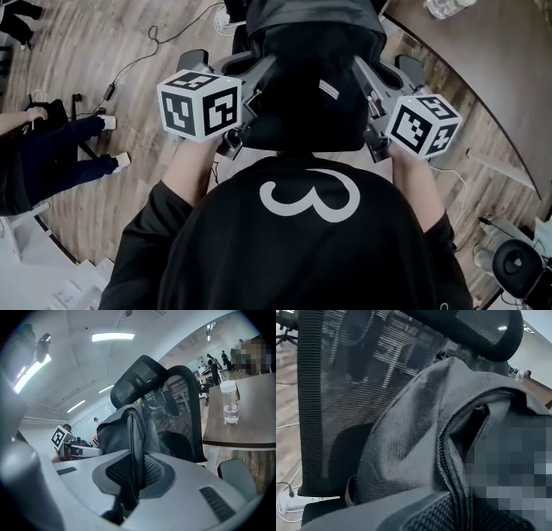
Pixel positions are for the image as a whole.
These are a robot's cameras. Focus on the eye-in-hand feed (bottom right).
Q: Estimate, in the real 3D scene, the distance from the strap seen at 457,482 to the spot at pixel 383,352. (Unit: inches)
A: 10.9in
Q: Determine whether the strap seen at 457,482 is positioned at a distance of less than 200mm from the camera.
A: Yes
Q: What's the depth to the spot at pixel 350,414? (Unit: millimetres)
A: 321mm
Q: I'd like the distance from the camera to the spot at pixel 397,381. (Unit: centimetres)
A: 32.3cm
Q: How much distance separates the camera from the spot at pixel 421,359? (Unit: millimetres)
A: 316mm
